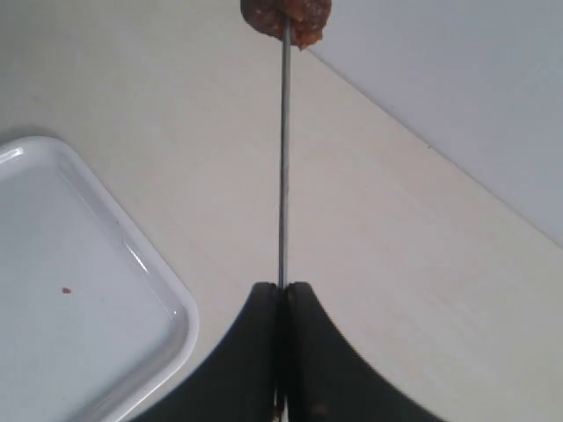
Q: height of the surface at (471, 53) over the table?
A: 9.1 centimeters
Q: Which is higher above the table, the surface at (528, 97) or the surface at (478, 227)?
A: The surface at (528, 97)
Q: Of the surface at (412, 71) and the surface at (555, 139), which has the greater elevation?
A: The surface at (555, 139)
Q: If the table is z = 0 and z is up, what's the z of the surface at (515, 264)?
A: 0.0 centimeters
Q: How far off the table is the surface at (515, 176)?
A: 2.9 centimeters
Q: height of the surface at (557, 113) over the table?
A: 9.2 centimeters
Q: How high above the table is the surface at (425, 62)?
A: 6.3 centimeters
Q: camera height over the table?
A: 27.8 centimeters
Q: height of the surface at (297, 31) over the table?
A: 20.9 centimeters
